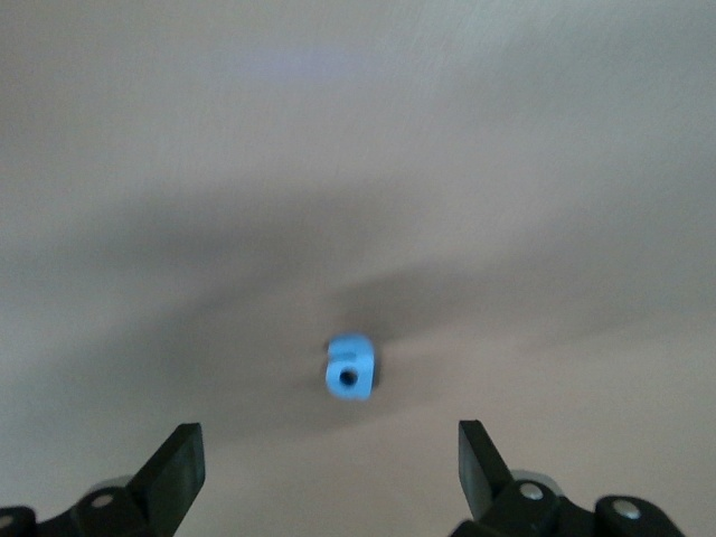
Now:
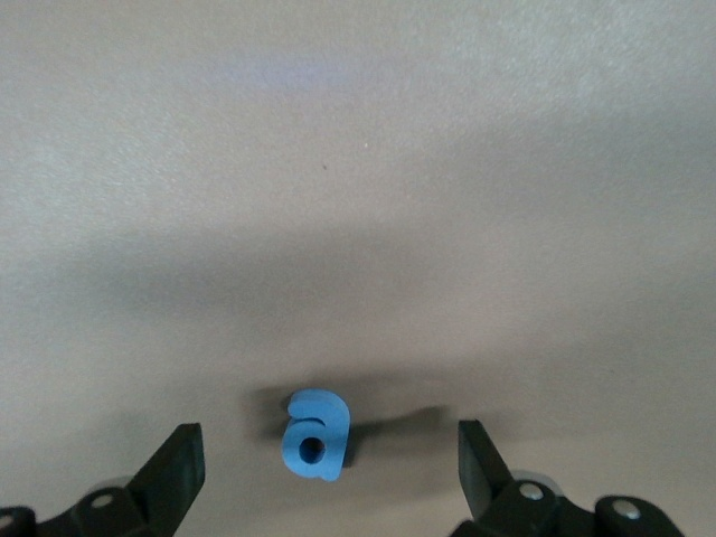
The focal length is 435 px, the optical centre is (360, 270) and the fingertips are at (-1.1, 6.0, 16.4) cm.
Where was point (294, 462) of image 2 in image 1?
[335, 389]
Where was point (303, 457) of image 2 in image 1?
[342, 384]
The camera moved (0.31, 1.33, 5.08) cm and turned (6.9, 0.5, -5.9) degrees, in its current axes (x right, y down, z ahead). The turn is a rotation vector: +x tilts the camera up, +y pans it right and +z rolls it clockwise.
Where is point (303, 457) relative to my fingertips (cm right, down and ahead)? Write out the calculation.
Match in image 1: (342, 384)
Lens distortion: small
Corrected for the turn = (342, 384) rotated by (-6.9, -0.5, 5.9) degrees = (323, 439)
Shift in x = 323 - 303 = 20 px
Pixels from centre = 323 - 360 = -37 px
Depth = (focal length * move right - pixels from centre * move ahead) / shift = (435 * 0.31 - (-37) * 5.08) / 20 = (134.85 - (-187.96)) / 20 = 322.81 / 20 = 16.1 cm
Right of the camera = (x - centre x) * depth / focal length = (303 - 360) * 16.1 / 435 = -2.1 cm
Down from the camera = (y - centre y) * depth / focal length = (457 - 270) * 16.1 / 435 = 6.9 cm
From the fingertips = (right, down, depth) - fingertips = (-2.1, 6.9, 16.1) - (-1.1, 6.0, 16.4) = (-1.0, 0.9, -0.3) cm
Between the fingers? yes
